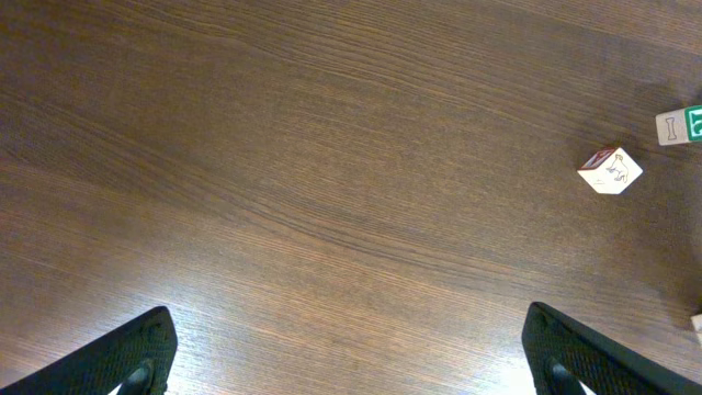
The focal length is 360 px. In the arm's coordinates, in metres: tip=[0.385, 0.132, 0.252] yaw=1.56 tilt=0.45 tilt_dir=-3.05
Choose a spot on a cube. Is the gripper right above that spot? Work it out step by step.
Cube: pixel (610, 170)
Spot straight below the gripper: (364, 229)
Gap right in the image ≈ 0.219 m
Gap up in the image ≈ 0.057 m
Image right, in the arm's axes = (cos(yaw), sin(yaw)) = (cos(1.56), sin(1.56)) = (0.011, 1.000)
Image up, in the arm's axes = (-sin(yaw), cos(yaw)) = (-1.000, 0.011)
Move = gap right × image right + gap up × image up = 0.219 × (0.011, 1.000) + 0.057 × (-1.000, 0.011) = (-0.055, 0.220) m
New position = tip + move = (0.385, 0.132) + (-0.055, 0.220) = (0.330, 0.352) m
Length of the move = √((-0.055)² + 0.220²) = 0.227 m
Lined up (within 0.02 m)? 0.227 ≥ 0.02, so no
